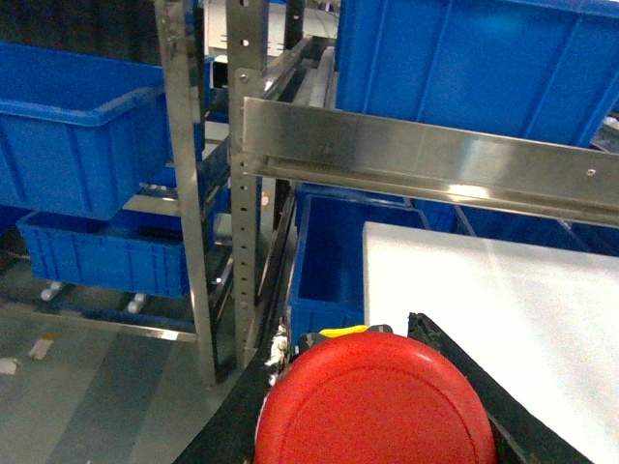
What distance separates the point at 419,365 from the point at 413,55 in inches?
17.05

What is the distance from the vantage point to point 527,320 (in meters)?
0.499

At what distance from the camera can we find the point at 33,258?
0.958m

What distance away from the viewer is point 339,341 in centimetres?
6.9

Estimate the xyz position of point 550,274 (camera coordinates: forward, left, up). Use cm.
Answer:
(57.2, -34.2, -4.8)

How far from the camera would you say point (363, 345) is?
0.067 meters

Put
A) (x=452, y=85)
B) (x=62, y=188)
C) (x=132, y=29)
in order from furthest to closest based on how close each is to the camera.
(x=132, y=29), (x=62, y=188), (x=452, y=85)

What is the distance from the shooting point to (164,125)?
69.4 cm

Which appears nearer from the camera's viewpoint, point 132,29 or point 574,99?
point 574,99

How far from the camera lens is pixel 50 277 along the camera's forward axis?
0.989 metres

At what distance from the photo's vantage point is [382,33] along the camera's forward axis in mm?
418

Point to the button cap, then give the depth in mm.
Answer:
[375,401], 64 mm

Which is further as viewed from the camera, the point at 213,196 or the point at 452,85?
the point at 213,196

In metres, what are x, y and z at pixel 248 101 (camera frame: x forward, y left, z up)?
(0.456, 0.081, 0.163)

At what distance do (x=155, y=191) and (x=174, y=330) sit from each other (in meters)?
0.416

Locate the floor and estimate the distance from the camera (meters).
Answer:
(86,388), 1.048 meters

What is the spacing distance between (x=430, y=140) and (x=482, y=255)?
0.690 feet

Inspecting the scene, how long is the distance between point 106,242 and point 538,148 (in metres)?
0.898

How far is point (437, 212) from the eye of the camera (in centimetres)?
119.1
